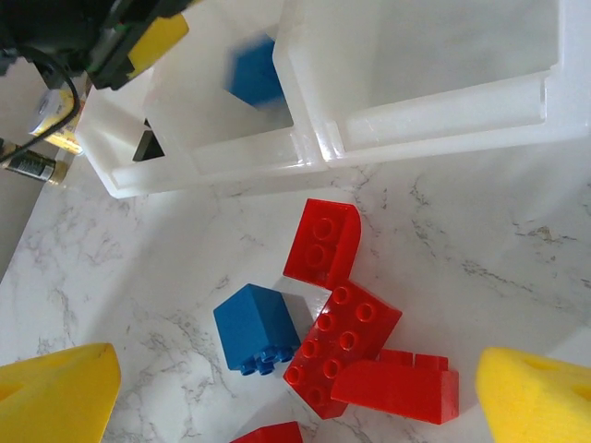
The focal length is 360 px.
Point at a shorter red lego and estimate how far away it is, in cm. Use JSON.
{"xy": [419, 391], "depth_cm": 14.2}
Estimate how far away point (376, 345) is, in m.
0.180
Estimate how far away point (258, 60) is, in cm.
25.4
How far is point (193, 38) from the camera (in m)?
0.275
